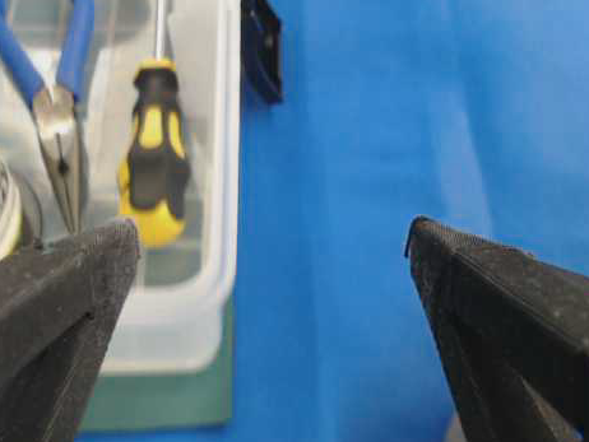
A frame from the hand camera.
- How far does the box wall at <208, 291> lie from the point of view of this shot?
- 23.1 cm.
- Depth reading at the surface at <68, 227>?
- 31.2 cm.
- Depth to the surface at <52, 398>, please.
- 13.1 cm.
